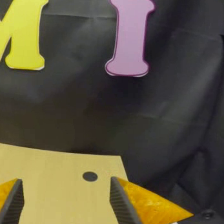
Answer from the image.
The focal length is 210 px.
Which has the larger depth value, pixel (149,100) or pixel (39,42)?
Pixel (149,100)
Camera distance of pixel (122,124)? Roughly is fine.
33 inches
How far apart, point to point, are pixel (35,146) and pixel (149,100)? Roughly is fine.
20 inches
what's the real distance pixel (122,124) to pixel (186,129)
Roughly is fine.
12 inches
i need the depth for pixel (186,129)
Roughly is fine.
36 inches
